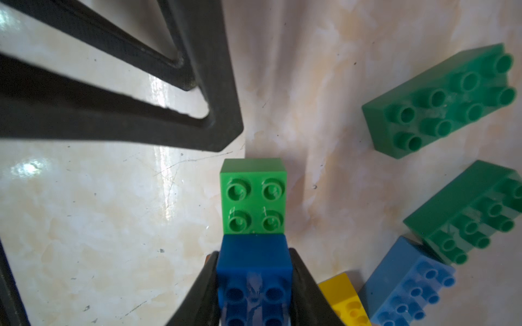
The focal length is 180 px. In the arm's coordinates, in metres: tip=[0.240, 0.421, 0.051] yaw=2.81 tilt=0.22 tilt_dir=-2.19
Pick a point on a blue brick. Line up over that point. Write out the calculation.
Blue brick: pixel (254, 271)
Spot straight below the gripper: (256, 262)
Gap right in the image ≈ -0.003 m
Gap up in the image ≈ 0.011 m (measured parallel to the ground, though from here the point appears below the landing spot)
Image right, in the arm's axes = (cos(yaw), sin(yaw)) = (cos(2.81), sin(2.81)) = (-0.946, 0.326)
Image up, in the arm's axes = (-sin(yaw), cos(yaw)) = (-0.326, -0.946)
Move = gap right × image right + gap up × image up = -0.003 × (-0.946, 0.326) + 0.011 × (-0.326, -0.946) = (-0.001, -0.011) m
New position = tip + move = (0.240, 0.421) + (-0.001, -0.011) = (0.239, 0.410) m
Distance to move = √((-0.001)² + (-0.011)²) = 0.011 m
Lined up before the move (within 0.02 m)? 0.011 < 0.02, so yes
